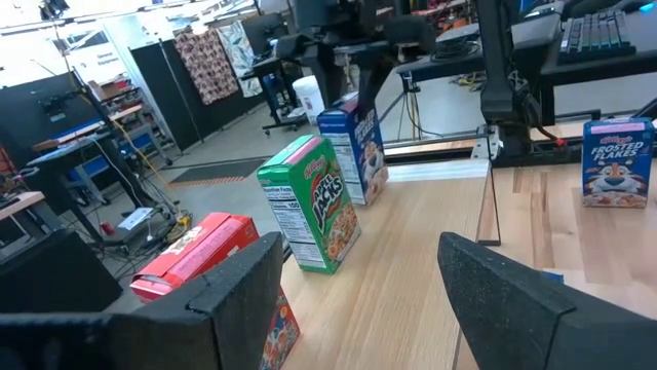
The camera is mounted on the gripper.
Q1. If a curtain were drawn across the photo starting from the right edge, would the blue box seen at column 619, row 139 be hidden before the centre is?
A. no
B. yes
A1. B

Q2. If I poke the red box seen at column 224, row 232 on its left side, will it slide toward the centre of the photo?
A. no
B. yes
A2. B

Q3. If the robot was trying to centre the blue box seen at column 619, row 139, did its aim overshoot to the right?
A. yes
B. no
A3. B

